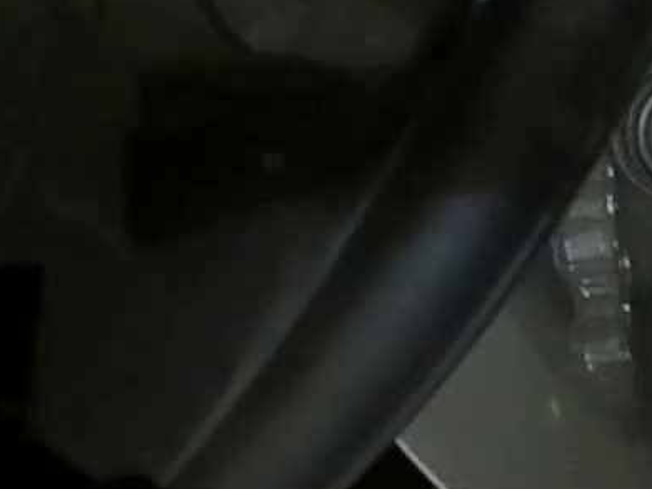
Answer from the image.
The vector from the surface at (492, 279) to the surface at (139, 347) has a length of 2 inches.
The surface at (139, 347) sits 8 inches from the camera.
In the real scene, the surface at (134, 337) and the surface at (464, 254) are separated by 2 inches, point to point.
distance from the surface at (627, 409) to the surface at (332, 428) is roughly 18 inches
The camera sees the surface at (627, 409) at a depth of 25 inches.
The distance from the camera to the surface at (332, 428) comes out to 8 inches.
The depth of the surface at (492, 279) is 7 inches.
